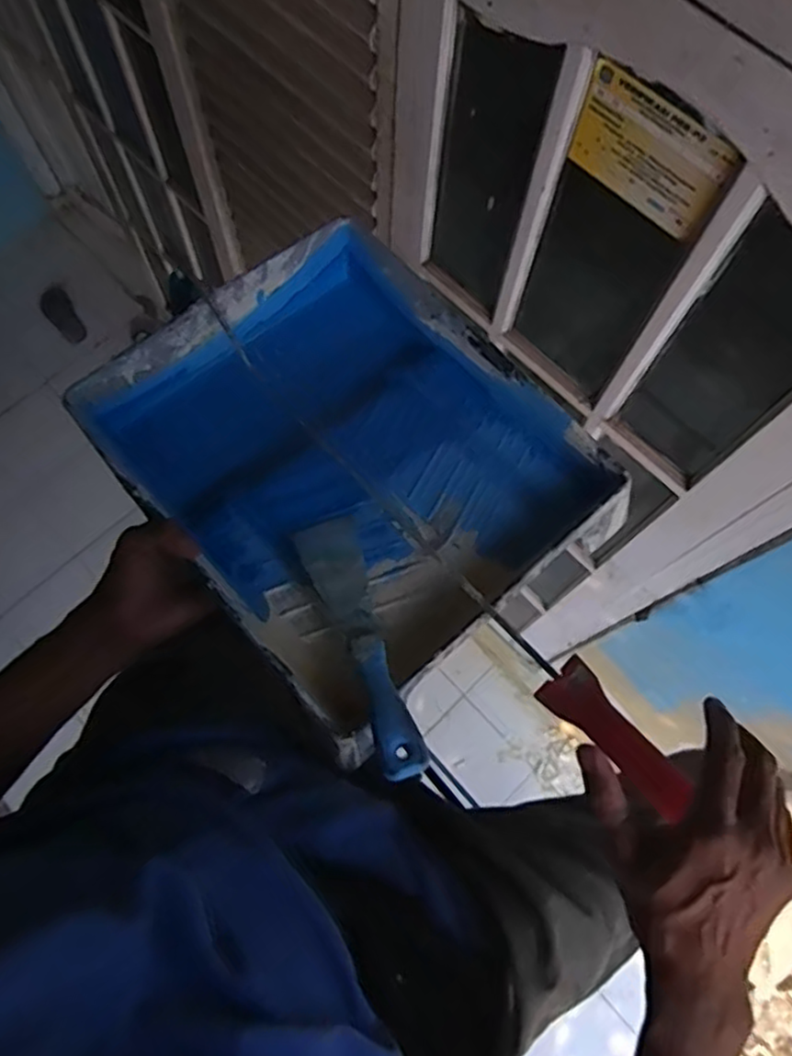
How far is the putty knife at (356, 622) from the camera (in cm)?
47.2
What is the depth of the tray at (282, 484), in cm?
55.3
